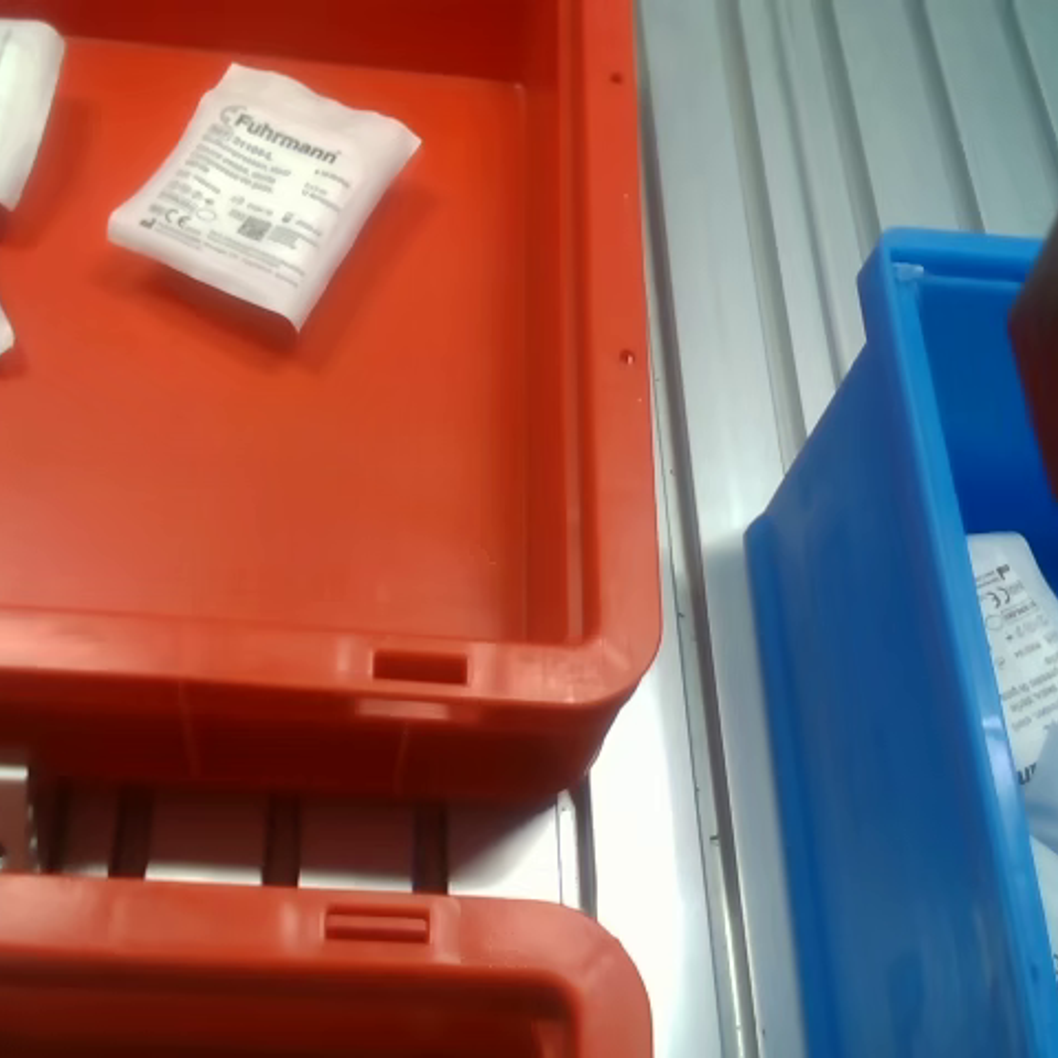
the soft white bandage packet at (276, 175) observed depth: 434 mm
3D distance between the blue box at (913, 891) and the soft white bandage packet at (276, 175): 284 mm
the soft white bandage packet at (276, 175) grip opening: 67 mm
